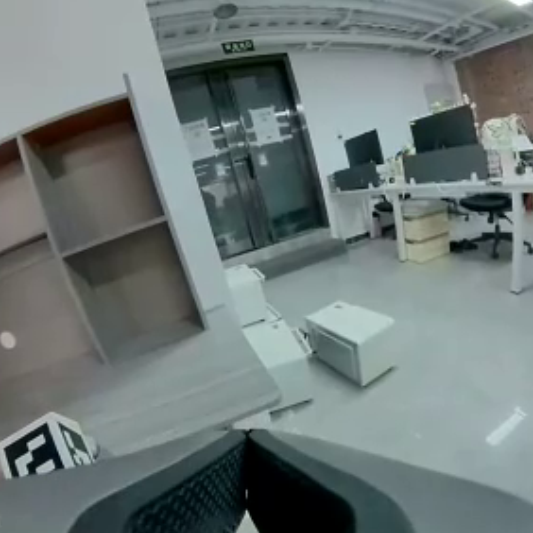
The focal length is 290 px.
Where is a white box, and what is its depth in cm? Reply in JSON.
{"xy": [358, 343], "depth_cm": 121.2}
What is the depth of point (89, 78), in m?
0.56
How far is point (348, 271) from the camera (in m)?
2.97
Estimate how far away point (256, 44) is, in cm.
255.8
